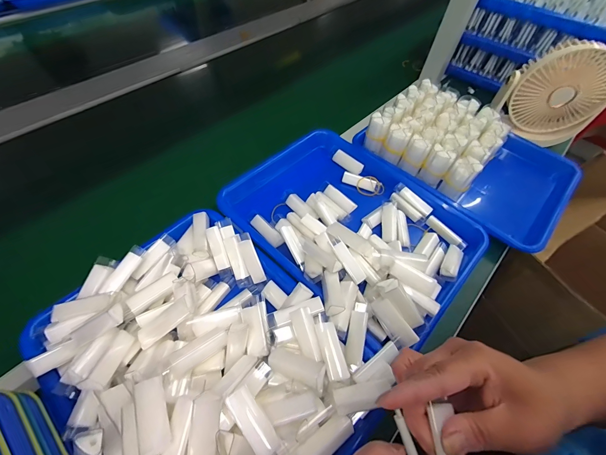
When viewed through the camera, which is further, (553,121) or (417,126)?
(553,121)

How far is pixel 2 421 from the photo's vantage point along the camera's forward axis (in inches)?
8.27

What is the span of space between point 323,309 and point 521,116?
1.805 feet

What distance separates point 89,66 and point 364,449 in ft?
5.71

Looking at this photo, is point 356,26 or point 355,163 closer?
point 355,163

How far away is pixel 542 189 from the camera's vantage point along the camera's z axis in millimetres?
504

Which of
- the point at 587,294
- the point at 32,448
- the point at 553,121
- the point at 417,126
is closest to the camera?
the point at 32,448

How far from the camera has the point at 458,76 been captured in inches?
26.61

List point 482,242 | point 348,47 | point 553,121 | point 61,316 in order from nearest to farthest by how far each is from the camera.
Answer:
point 61,316, point 482,242, point 553,121, point 348,47

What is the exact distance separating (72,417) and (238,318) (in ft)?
0.54

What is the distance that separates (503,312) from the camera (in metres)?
0.62

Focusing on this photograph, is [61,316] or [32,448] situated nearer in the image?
[32,448]

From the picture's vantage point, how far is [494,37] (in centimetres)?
61.7

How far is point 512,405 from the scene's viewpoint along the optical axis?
0.606 feet

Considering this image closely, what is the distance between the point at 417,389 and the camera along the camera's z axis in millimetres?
180

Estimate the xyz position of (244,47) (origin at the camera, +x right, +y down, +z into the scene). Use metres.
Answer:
(-0.323, -1.000, 1.601)

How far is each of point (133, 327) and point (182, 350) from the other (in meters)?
0.07

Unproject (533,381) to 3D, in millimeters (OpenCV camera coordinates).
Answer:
(156, 104, 194)

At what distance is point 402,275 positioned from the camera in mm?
350

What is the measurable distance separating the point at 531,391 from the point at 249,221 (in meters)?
0.34

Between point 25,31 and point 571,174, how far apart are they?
1.38 meters

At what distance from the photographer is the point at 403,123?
0.47 m

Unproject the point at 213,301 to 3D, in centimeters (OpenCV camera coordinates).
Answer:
(-10.6, 8.7, 33.9)
